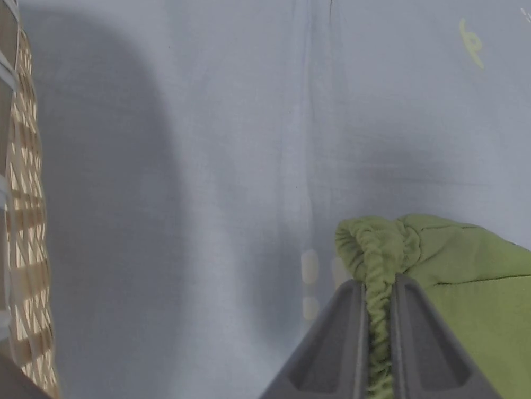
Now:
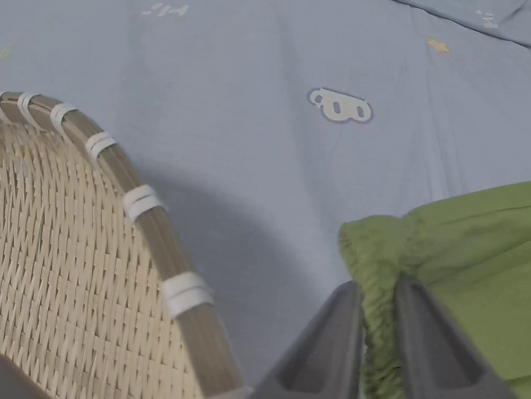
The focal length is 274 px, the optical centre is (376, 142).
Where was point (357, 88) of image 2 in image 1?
out of view
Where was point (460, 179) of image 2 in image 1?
[331, 0]
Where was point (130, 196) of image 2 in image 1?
moved
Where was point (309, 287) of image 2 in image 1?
[148, 80]
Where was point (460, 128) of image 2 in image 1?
out of view
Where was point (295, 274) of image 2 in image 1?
[137, 69]
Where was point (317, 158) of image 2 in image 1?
out of view
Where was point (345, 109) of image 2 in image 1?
out of view
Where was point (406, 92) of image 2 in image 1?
out of view
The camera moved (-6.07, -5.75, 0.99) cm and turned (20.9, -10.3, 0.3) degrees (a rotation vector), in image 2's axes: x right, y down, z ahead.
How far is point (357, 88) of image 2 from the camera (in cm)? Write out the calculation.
Match in image 1: out of view, so can't triangulate
Depth ≈ 23.3 cm
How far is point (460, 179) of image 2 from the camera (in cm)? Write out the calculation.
Match in image 1: (331, 0)
Lens distortion: too large to triangulate
Depth ≈ 20.3 cm
